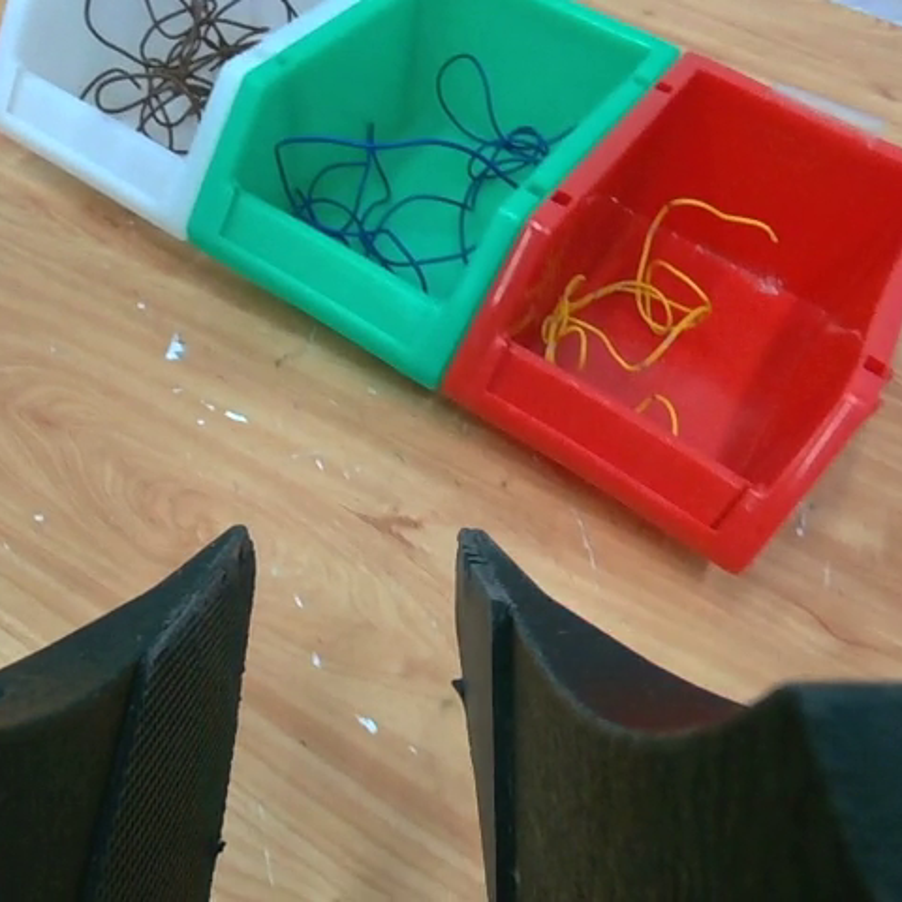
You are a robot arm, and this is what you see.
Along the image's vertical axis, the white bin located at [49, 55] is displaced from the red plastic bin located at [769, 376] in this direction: up.
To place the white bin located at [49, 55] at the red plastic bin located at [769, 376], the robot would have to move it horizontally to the right in the image.
